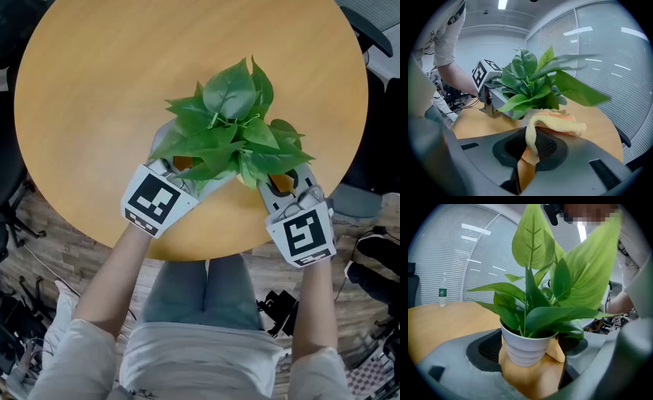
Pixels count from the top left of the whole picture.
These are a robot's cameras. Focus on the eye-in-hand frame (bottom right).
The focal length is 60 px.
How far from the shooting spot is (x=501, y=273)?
77.0 centimetres

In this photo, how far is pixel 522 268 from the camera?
101.9 cm

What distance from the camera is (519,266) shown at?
969 millimetres

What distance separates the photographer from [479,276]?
1.844ft

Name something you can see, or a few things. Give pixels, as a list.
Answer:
- water bottle [443, 291]
- white ribbed flower pot [524, 347]

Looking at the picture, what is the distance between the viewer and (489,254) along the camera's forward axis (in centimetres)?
56.4

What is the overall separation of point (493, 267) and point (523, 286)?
610mm

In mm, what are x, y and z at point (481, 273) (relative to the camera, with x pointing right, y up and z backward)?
(-630, 354, -569)

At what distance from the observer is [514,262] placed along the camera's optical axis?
0.874 meters

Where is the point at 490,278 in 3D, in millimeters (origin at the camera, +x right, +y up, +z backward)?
(-550, 309, -668)

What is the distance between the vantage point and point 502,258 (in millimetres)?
720

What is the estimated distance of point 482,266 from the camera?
552mm
